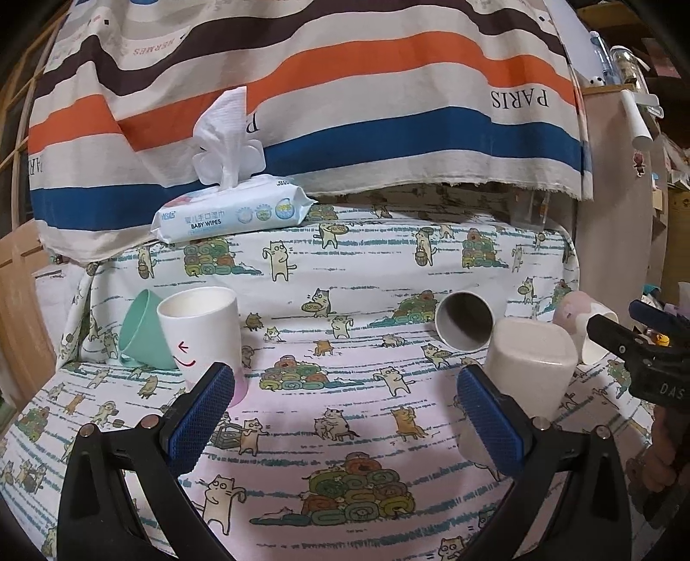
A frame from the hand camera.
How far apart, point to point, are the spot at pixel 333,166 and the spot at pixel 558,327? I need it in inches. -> The distance is about 13.9 in.
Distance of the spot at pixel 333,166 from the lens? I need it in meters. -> Somewhere near 0.370 m.
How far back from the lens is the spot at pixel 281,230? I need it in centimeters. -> Depth: 32.6 cm.
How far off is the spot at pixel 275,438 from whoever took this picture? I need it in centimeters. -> I'd estimate 19.4 cm.
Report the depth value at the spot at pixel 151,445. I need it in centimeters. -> Close to 5.2 cm.
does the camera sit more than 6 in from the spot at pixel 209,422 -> No
